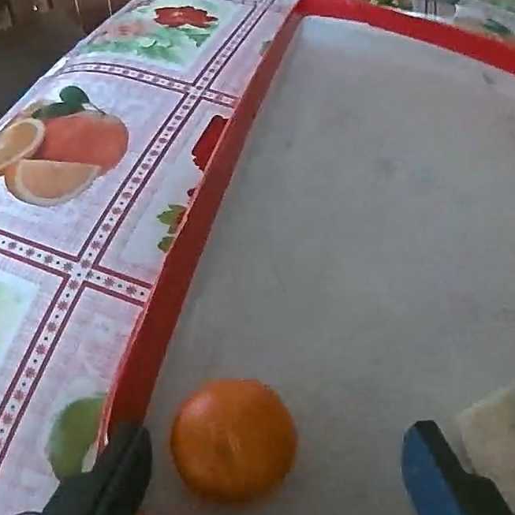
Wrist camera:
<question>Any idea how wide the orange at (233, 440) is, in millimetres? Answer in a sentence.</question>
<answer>The real-world width of the orange at (233, 440) is close to 35 millimetres.</answer>
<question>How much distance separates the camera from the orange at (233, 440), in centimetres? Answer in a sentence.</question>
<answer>In camera coordinates, the orange at (233, 440) has a depth of 12.2 centimetres.</answer>
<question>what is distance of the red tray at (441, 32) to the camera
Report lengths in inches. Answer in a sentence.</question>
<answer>In camera coordinates, the red tray at (441, 32) has a depth of 10.2 inches.</answer>
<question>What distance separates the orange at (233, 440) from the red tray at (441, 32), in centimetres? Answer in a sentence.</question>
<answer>The vector from the orange at (233, 440) to the red tray at (441, 32) has a length of 27.3 centimetres.</answer>
